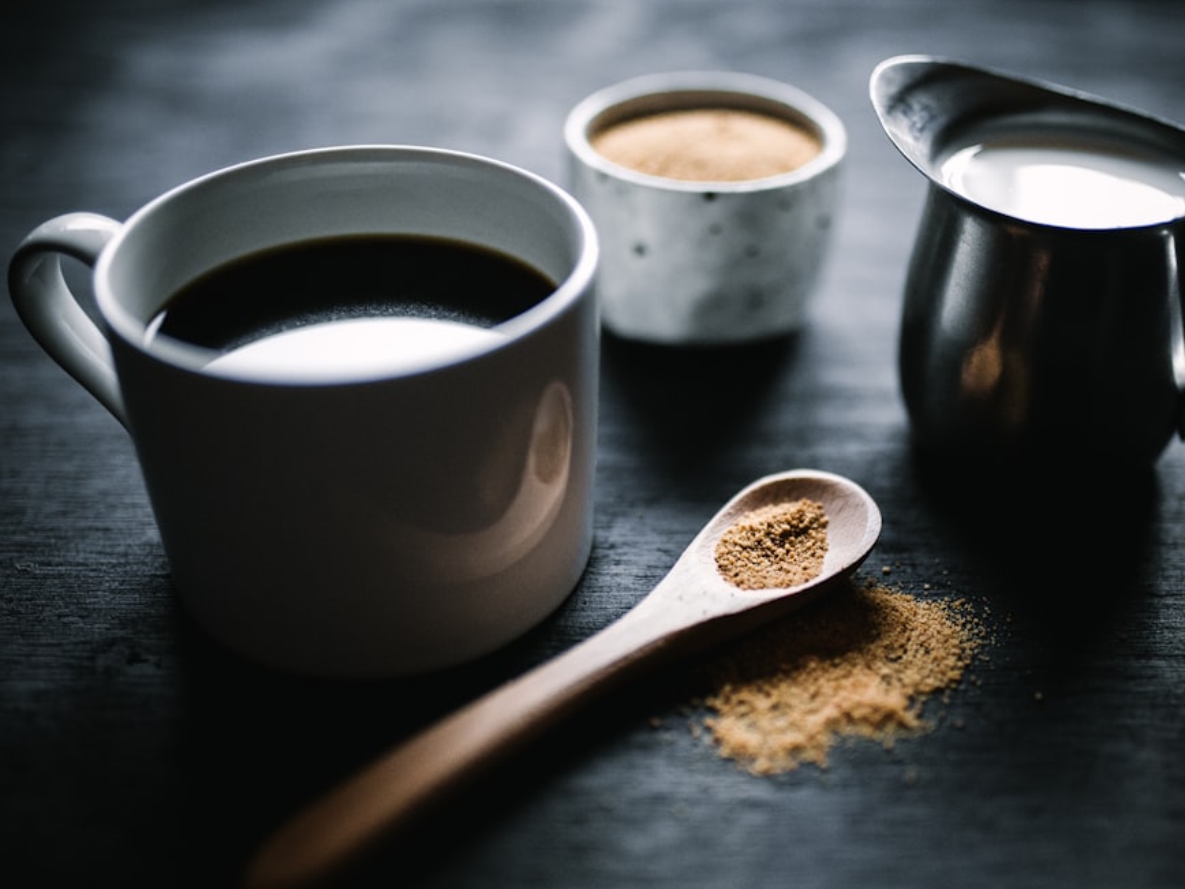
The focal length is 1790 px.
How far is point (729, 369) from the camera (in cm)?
39.4
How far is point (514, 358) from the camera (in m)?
0.277
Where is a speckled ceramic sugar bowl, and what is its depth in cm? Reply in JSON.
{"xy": [706, 204], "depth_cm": 37.0}
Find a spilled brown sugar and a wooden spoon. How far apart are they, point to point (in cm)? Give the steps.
Spilled brown sugar: at (838, 675), depth ≈ 30.8 cm
Wooden spoon: at (561, 683), depth ≈ 29.4 cm
Offset in the image plane ≈ 4.7 cm
Depth offset = 30.8 - 29.4 = 1.4 cm
Distance = sqrt(offset in the image plane^2 + depth offset^2) = sqrt(4.7^2 + 1.4^2) = 4.9 cm
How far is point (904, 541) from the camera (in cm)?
34.2
